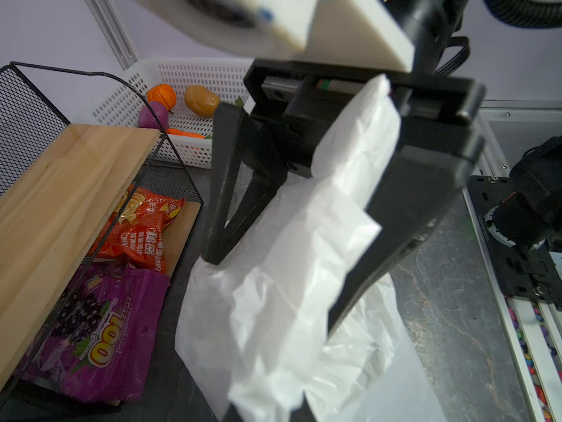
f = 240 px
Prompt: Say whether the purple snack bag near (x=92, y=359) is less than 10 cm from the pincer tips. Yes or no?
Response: no

